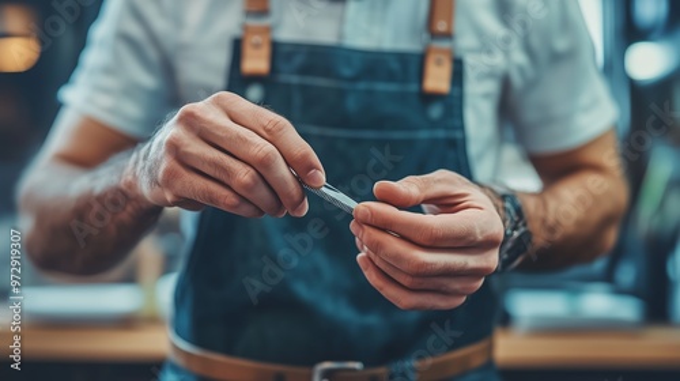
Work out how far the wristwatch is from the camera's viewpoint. 956 mm
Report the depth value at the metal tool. 799 mm
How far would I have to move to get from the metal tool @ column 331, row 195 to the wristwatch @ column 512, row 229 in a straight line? 214 mm
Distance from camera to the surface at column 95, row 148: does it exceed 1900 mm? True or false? false
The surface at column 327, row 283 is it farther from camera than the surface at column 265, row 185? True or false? true
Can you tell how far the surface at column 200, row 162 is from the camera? 813 mm
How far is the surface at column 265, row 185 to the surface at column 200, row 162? 52 mm
